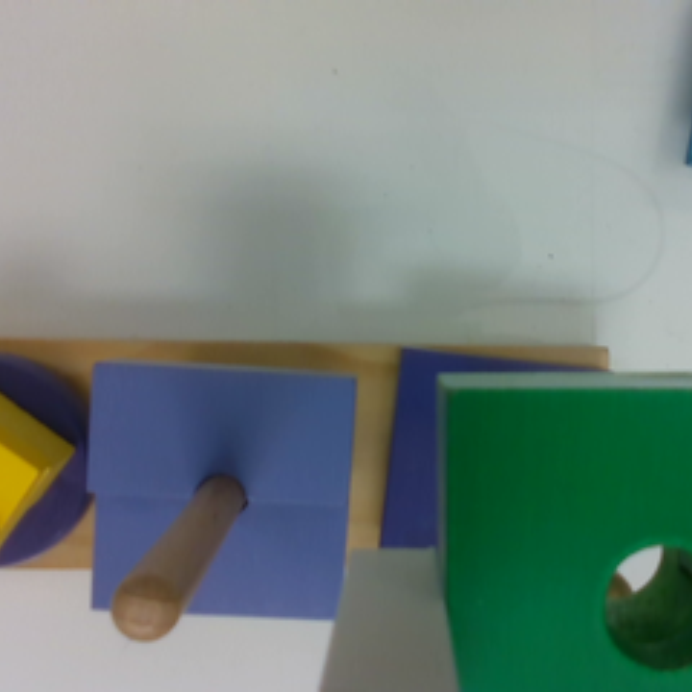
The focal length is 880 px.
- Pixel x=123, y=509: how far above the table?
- approximately 8.4 centimeters
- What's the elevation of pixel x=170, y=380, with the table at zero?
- approximately 8.6 centimeters
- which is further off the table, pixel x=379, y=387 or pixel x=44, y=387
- pixel x=44, y=387
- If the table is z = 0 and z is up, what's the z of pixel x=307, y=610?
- approximately 8.0 centimeters
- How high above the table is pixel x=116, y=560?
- approximately 8.1 centimeters
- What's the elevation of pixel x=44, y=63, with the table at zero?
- approximately 0.0 centimeters
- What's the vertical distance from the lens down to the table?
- approximately 35.1 centimeters
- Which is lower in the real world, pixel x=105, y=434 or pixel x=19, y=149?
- pixel x=19, y=149
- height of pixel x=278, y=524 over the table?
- approximately 8.2 centimeters
